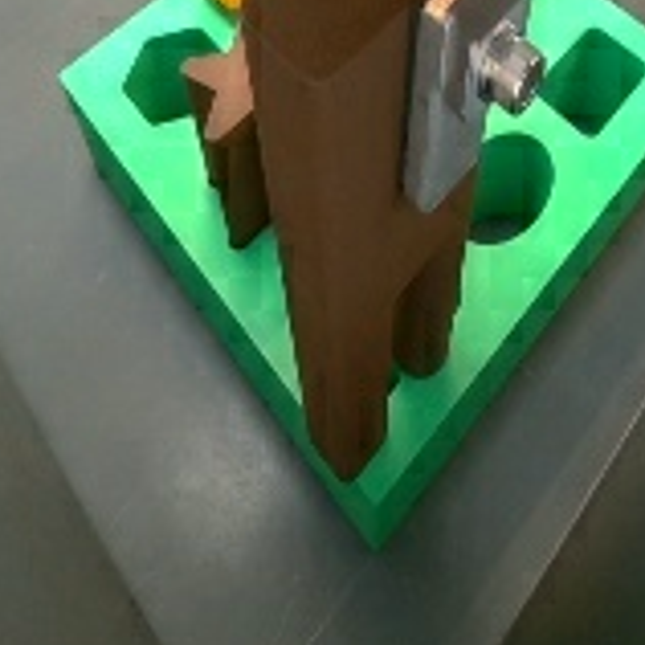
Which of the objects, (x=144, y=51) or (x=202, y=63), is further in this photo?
(x=144, y=51)

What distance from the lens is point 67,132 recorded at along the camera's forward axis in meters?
0.374

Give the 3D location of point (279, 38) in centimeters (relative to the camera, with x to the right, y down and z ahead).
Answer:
(-0.8, -3.9, 11.6)

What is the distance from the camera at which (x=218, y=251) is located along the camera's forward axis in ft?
0.902

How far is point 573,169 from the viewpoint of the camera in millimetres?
279

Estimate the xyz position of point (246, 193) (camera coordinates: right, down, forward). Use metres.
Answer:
(-0.030, -0.039, 0.258)

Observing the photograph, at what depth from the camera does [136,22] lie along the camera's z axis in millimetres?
333

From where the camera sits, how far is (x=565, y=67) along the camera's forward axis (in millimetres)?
316

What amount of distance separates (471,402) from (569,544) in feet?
0.194

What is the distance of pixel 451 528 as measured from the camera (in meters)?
0.274

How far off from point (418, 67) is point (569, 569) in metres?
0.182

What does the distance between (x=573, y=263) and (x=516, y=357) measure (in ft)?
0.132

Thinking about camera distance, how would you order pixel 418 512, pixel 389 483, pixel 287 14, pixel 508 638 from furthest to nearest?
pixel 418 512, pixel 508 638, pixel 389 483, pixel 287 14

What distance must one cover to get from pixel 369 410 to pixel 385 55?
0.109m

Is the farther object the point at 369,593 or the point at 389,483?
the point at 369,593

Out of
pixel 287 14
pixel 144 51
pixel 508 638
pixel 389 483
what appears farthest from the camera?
pixel 144 51

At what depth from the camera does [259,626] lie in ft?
0.874

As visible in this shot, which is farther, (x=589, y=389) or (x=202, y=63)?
(x=589, y=389)

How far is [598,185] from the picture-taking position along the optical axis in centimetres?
27.6

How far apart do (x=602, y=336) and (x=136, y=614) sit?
0.226 meters

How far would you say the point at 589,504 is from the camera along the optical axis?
0.273 m

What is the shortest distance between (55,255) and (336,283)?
0.239 metres

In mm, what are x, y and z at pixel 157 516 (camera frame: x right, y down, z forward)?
(-71, 62, 286)
